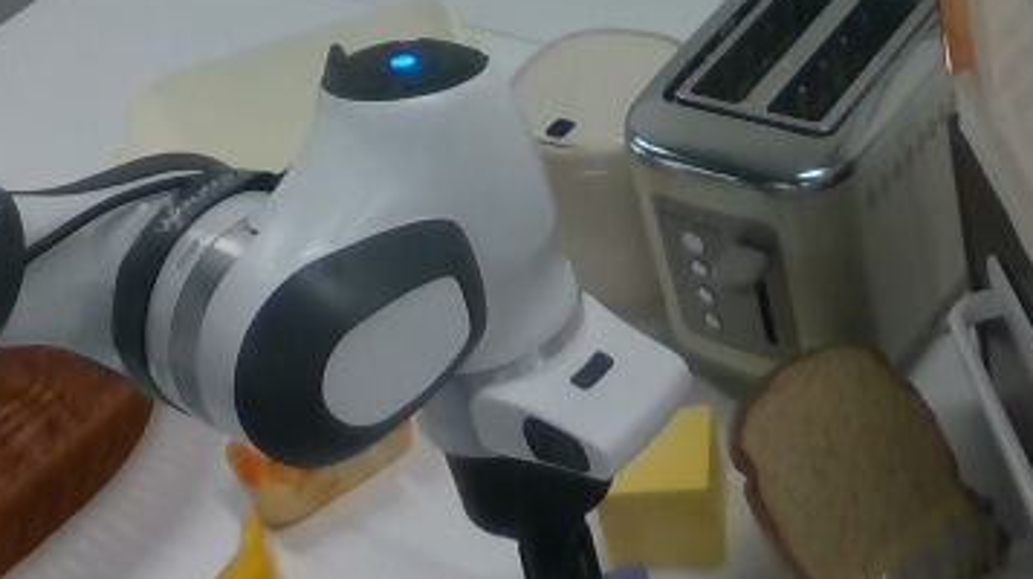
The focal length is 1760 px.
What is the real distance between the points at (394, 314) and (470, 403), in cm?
9.6
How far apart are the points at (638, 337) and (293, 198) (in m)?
0.173
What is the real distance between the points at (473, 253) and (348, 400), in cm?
8.1
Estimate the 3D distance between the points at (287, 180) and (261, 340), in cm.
6.9
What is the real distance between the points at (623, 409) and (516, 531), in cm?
10.0
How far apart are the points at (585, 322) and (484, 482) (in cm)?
8.6
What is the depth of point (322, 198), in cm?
67.7
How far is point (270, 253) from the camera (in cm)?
66.6
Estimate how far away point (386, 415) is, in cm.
67.3
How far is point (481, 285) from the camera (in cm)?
71.4
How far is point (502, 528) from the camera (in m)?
0.788
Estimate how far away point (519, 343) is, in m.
0.737
